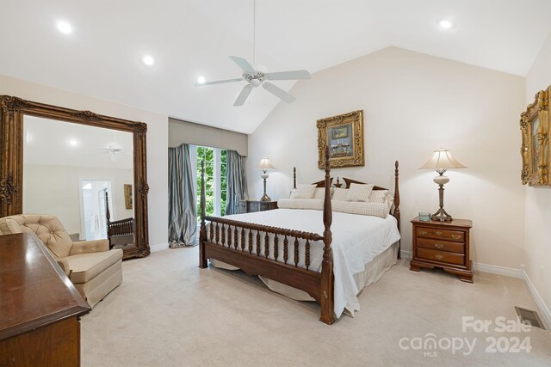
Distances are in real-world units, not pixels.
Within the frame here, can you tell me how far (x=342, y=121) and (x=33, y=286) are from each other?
4.54 m

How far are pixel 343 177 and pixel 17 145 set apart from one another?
478 centimetres

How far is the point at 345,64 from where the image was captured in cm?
458

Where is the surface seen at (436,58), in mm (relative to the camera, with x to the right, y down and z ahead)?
(2353, -1842, 3605)

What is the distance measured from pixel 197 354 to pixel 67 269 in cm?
153

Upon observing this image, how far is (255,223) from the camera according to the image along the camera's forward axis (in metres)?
2.92

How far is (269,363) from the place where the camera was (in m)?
1.68

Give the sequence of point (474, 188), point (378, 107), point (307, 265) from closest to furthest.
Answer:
point (307, 265), point (474, 188), point (378, 107)

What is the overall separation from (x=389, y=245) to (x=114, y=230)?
164 inches

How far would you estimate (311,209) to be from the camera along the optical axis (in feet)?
13.8

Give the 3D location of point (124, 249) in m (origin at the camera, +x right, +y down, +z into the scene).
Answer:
(-2.43, 1.07, 3.96)

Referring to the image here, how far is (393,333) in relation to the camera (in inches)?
79.0

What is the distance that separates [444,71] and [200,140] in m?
4.44

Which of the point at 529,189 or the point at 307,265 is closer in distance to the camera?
the point at 307,265

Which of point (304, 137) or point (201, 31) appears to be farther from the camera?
point (304, 137)

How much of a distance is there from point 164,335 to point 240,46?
3.94m

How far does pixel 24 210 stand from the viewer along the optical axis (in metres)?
3.14

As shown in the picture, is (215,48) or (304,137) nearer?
(215,48)

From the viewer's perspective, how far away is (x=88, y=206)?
3.65m

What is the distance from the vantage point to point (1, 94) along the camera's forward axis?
3016 mm

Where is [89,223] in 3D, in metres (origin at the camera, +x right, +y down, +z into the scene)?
(-2.76, 0.59, 3.66)

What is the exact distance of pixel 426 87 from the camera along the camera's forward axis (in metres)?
3.70

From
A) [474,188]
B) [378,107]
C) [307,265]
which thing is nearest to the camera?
[307,265]
